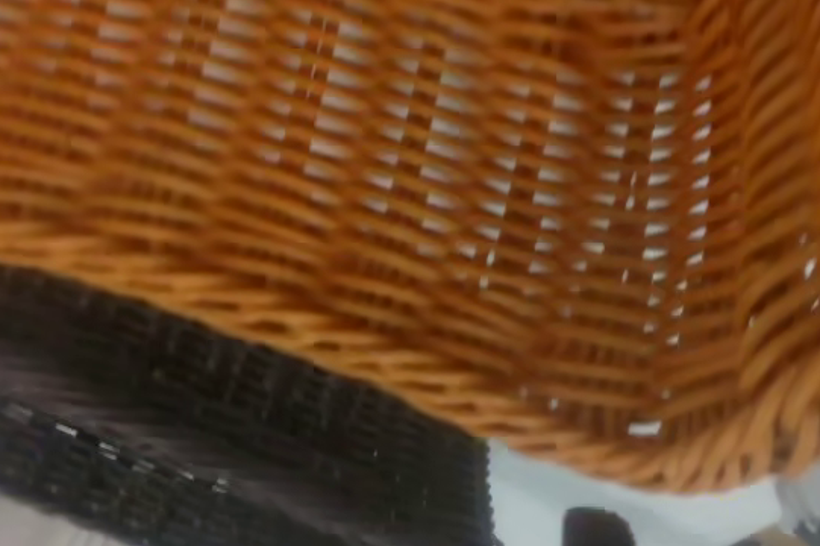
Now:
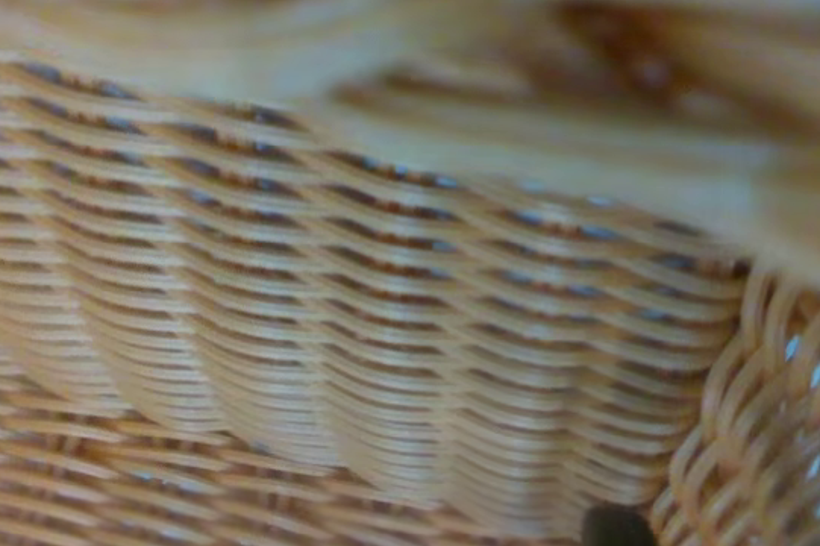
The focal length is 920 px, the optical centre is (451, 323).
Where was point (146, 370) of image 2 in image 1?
out of view
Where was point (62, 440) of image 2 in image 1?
out of view
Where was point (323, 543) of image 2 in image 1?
[381, 18]
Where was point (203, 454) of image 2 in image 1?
out of view
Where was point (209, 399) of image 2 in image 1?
out of view
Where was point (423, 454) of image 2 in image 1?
out of view
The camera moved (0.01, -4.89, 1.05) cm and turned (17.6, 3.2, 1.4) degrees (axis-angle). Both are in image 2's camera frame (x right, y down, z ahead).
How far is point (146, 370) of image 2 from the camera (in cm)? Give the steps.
Same point in image 1: out of view, so can't triangulate
Depth by eye ~ 18.8 cm
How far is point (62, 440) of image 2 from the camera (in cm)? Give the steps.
Same point in image 1: out of view, so can't triangulate
Depth by eye ~ 20.4 cm
